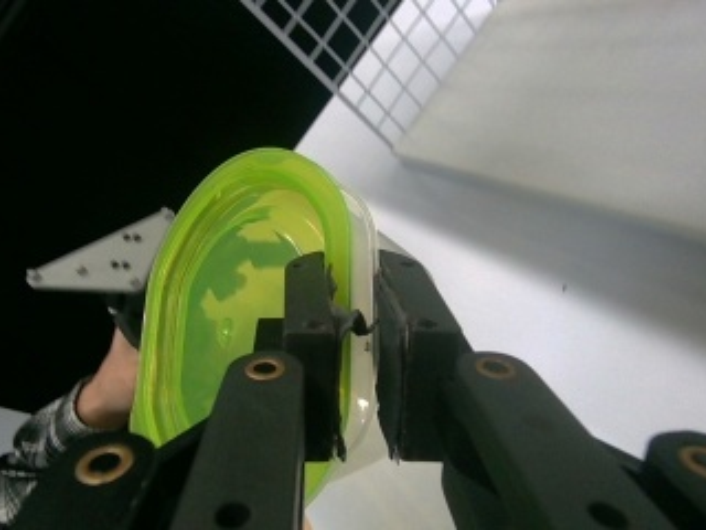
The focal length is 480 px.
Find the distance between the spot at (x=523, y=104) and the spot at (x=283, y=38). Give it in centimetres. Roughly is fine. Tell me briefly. The distance is about 17 cm.
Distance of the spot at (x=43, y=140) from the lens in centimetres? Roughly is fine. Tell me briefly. Roughly 96 cm.
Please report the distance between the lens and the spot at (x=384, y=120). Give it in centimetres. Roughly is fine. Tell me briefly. Approximately 45 cm.
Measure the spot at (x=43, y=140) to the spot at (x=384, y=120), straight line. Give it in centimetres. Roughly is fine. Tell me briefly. About 86 cm.
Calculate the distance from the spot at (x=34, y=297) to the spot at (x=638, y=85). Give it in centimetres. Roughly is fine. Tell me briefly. Straight line: 123 cm.
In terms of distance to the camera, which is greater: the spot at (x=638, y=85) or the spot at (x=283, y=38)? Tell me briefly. My answer is the spot at (x=283, y=38).
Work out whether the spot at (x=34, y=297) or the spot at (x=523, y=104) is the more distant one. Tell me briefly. Looks like the spot at (x=34, y=297).
